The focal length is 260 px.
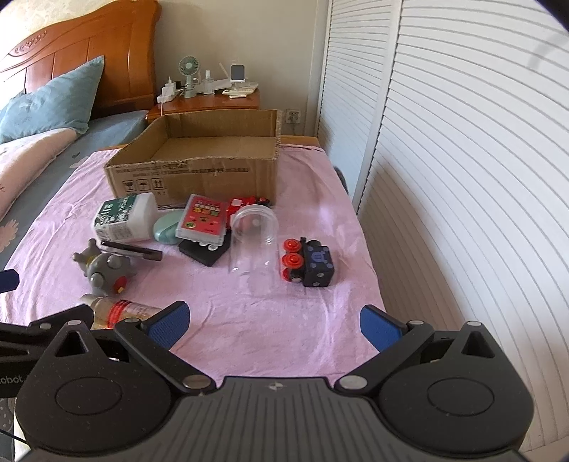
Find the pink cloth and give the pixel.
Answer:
(312, 199)

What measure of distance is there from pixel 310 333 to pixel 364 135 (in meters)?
0.737

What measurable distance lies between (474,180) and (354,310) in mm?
279

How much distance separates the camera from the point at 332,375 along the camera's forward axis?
0.200 metres

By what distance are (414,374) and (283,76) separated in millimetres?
1441

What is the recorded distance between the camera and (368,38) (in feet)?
1.976

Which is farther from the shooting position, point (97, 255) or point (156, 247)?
point (156, 247)

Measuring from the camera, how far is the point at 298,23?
38.31 inches

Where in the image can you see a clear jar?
[254,246]

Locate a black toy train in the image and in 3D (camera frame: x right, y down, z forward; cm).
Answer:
[309, 265], at (3.3, 2.2, 26.2)

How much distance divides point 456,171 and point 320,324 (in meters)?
0.336

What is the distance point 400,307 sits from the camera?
548 mm

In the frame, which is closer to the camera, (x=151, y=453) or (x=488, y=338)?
(x=151, y=453)

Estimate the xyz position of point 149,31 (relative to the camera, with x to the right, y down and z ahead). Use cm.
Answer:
(-57.1, -95.7, 80.3)

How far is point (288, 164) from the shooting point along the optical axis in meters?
0.458

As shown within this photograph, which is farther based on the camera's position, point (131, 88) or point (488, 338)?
point (131, 88)

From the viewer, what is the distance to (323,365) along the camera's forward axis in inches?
8.21

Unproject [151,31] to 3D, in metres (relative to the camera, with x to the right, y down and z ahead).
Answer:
(-0.564, -0.964, 0.811)

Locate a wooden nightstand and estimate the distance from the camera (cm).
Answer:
(206, 105), 94.4 cm

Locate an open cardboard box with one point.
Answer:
[192,177]

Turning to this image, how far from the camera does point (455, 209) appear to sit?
362 mm

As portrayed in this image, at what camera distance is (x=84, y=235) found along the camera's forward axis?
12.53 inches
